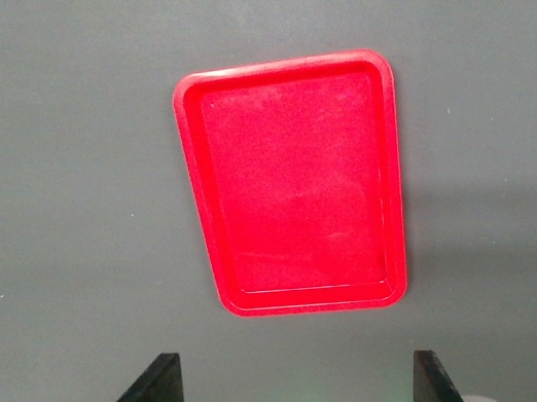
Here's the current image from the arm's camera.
Input: Relative to my fingertips, how far to the side is the red tray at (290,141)?
Output: Left by 33mm.
Input: Measure how far the red tray sits above or below the gripper's centerline in the wrist view.
Output: Up by 142mm.
Input: How far is the red tray beyond where the jaws currently end, along the gripper axis?
Output: 361mm.
